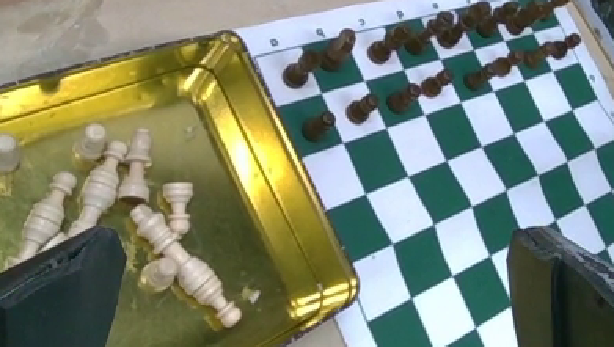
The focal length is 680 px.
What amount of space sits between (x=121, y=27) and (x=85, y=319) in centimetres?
31.3

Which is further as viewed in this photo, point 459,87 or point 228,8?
point 459,87

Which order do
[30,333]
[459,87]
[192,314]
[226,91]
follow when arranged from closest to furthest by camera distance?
[30,333] → [192,314] → [226,91] → [459,87]

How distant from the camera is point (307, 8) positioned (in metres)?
0.473

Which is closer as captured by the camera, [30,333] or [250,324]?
[30,333]

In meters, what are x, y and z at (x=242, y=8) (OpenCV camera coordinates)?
(-0.042, -0.111, 0.452)

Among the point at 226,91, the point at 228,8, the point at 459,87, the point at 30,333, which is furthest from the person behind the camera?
the point at 459,87

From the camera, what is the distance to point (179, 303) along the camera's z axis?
0.376 meters

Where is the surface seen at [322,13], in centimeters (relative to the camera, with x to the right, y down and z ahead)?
(1.2, -11.4, 47.6)

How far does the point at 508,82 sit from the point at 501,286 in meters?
0.166

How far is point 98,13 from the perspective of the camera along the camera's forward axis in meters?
0.410

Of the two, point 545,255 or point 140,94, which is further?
point 140,94

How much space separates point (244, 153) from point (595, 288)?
32.1 cm

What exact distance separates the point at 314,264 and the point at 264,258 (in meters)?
0.034

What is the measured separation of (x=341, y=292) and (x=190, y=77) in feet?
0.515

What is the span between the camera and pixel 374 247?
17.11 inches

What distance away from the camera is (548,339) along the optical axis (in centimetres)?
12.5

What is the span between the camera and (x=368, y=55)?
0.480 m

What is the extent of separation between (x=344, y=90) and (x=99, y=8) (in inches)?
6.51

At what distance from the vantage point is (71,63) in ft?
1.296

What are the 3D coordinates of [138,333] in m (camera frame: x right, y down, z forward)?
(-0.086, 0.082, 0.364)

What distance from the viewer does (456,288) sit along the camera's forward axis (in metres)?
0.453

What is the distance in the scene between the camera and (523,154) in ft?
1.678
